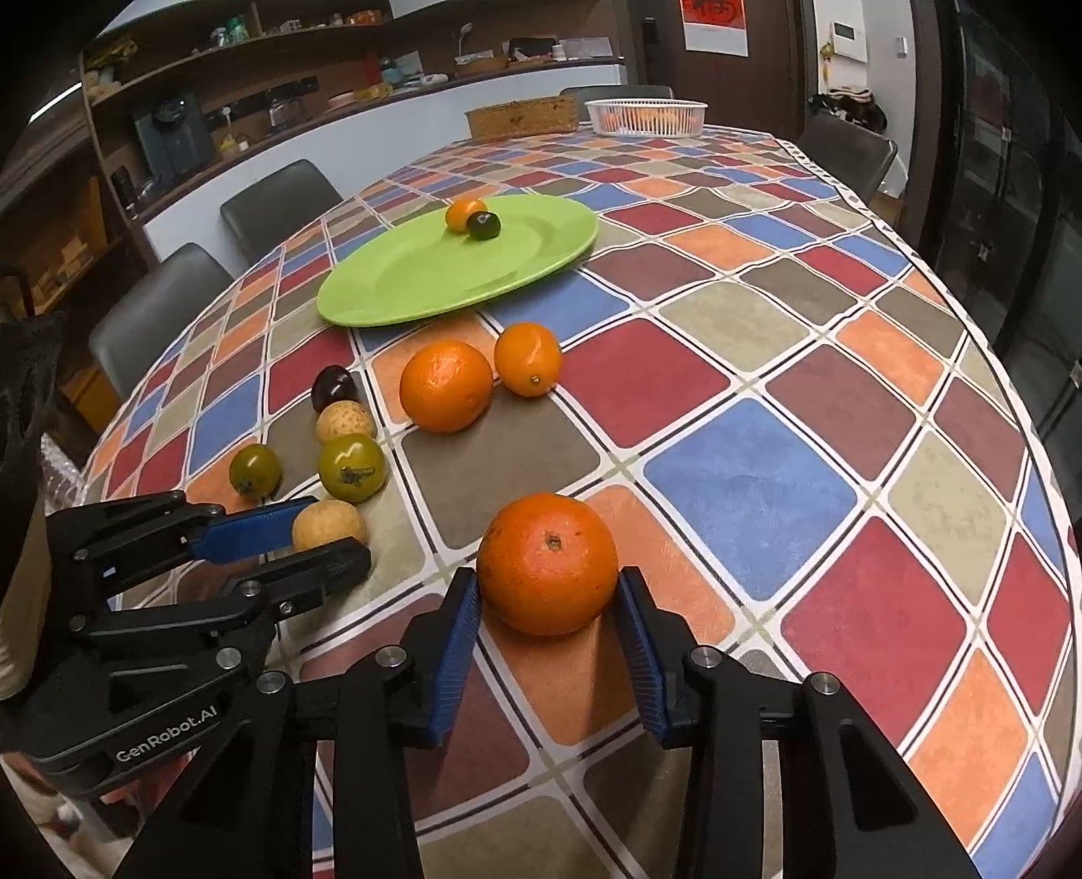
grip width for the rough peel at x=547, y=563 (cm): 3.8
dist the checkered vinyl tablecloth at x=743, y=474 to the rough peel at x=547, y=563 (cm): 8.8
